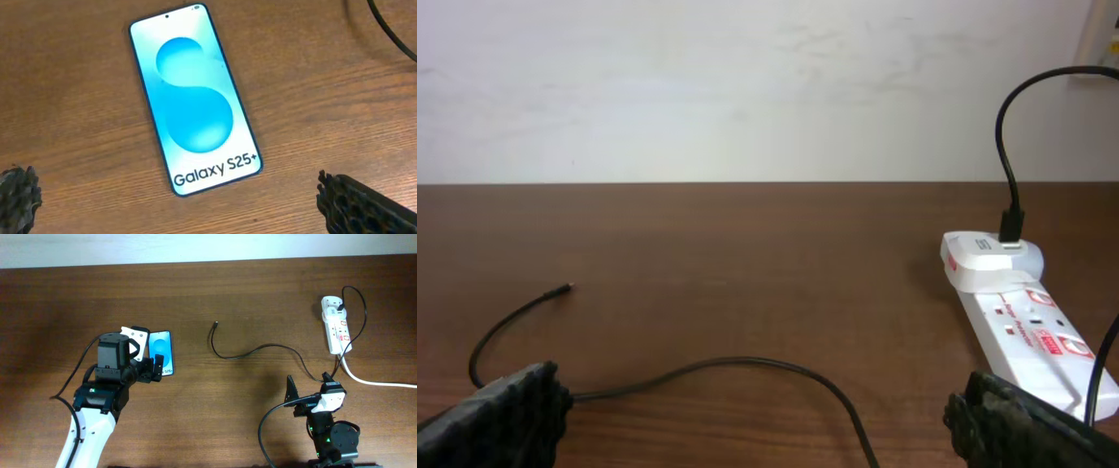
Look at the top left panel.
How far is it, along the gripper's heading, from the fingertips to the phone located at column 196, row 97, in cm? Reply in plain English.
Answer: The phone located at column 196, row 97 lies ahead of the gripper tips, along the gripper axis, by 16.0 centimeters.
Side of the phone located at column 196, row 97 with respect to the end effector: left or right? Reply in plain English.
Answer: To bring the tool in line with the phone located at column 196, row 97, nudge it right.
